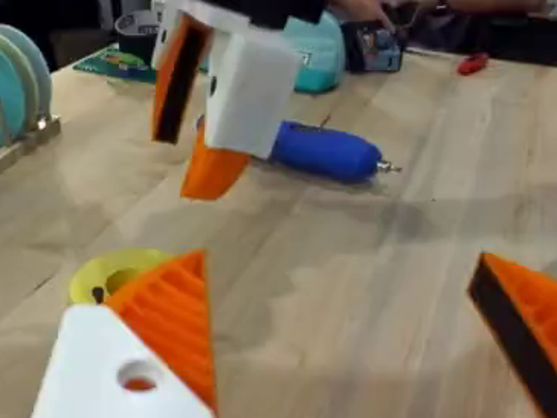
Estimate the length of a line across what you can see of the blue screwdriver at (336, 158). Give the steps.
Actual span: about 4.6 cm
Opposite edges: (331, 178), (343, 132)
Apparent span = sqrt((343 - 331)^2 + (178 - 132)^2) = 48 px
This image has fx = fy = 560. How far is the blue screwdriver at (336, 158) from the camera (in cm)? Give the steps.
Depth = focal length * actual span / apparent span = 560 * 4.6 / 48 = 53.7 cm
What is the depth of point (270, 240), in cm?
48.8
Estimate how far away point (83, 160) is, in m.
0.612
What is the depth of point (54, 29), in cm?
242.5
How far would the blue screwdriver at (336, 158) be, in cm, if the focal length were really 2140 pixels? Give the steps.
Depth = focal length * actual span / apparent span = 2140 * 4.6 / 48 = 205.1 cm
